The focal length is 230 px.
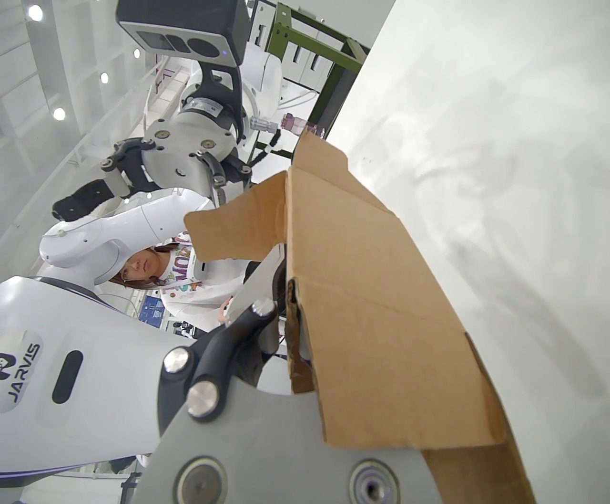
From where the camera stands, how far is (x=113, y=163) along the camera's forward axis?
161 mm

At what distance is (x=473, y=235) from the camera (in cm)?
20.5

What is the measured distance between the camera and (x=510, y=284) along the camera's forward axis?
0.561 ft

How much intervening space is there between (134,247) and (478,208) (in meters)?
0.610

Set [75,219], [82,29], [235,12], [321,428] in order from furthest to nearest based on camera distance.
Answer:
[82,29] > [75,219] > [235,12] > [321,428]

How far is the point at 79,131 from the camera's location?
4075 millimetres

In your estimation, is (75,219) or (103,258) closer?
(75,219)

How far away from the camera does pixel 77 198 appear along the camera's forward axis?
15.2 cm

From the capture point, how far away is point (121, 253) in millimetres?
485

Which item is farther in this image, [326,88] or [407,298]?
[326,88]

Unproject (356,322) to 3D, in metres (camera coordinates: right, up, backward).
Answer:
(0.017, -0.025, -0.067)

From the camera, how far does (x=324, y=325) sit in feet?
0.203

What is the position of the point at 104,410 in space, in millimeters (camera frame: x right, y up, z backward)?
(-287, -254, -304)

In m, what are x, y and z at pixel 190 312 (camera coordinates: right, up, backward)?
(-0.447, -0.305, -0.926)

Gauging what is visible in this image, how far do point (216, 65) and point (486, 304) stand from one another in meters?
0.302

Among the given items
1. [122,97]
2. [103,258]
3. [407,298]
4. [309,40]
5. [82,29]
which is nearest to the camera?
[407,298]

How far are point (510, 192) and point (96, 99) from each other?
6505 mm

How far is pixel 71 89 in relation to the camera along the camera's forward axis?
3.620 meters

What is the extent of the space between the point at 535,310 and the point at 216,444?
0.719ft

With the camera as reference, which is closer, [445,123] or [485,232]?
[485,232]

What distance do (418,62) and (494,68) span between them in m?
0.126

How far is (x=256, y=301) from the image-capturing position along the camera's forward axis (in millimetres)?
84

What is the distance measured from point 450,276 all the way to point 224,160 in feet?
0.788
